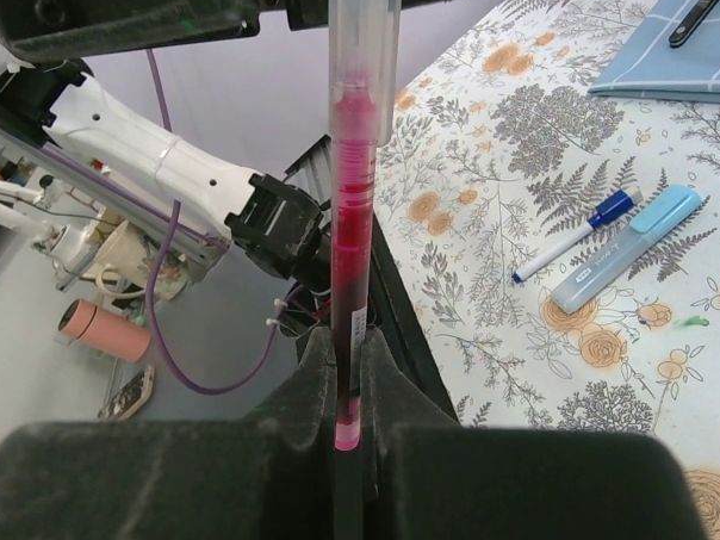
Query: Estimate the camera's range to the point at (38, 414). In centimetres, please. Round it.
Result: 207 centimetres
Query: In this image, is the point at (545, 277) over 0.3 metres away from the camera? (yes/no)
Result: yes
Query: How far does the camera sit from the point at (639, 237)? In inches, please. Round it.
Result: 13 inches
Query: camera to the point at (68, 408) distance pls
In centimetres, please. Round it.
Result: 218 centimetres
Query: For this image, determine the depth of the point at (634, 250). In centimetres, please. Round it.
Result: 33 centimetres
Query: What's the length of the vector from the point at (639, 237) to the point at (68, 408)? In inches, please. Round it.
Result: 99 inches
